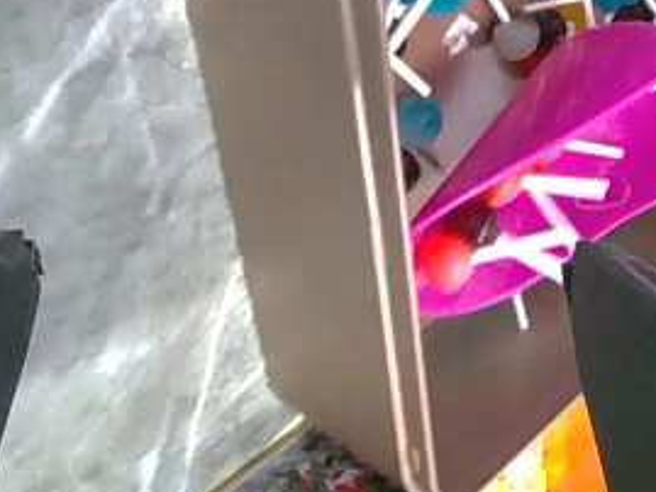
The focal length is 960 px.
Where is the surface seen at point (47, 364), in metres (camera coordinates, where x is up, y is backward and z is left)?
(-0.026, -0.221, 0.064)

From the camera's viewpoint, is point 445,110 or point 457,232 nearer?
point 457,232

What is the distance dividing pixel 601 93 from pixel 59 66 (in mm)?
129

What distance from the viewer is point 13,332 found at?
141 millimetres

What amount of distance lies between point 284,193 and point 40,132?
0.179 ft

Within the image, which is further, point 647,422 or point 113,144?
point 113,144

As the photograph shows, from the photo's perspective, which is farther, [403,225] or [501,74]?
[501,74]

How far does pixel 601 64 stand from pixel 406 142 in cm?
5.6

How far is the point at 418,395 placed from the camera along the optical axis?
224 millimetres

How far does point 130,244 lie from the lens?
22.4 centimetres

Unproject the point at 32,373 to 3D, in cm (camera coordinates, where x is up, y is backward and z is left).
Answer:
(-2.8, -21.9, 6.6)

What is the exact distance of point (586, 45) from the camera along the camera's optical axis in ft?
0.821

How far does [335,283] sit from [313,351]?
33 millimetres

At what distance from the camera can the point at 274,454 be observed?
11.28 inches

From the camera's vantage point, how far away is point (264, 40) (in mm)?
194

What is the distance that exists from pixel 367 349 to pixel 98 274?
6.4 centimetres

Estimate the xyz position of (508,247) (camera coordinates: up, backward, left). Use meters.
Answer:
(0.000, -0.252, -0.047)

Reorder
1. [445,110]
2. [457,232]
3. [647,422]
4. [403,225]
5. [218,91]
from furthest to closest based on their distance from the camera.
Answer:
[445,110]
[457,232]
[218,91]
[403,225]
[647,422]

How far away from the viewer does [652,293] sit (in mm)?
116

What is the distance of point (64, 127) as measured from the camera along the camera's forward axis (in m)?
0.200

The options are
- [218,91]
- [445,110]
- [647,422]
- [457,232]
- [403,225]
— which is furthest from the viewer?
[445,110]

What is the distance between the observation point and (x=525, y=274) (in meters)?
0.265
